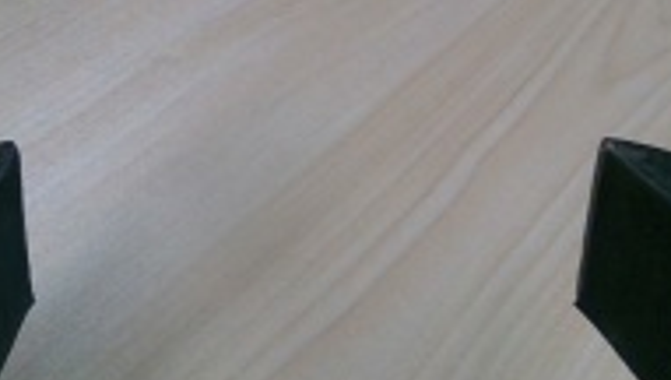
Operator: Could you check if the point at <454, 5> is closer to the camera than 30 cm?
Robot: yes
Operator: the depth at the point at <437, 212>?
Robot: 17.8 cm
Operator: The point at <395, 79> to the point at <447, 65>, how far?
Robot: 1.8 cm
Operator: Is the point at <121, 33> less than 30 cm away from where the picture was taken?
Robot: yes
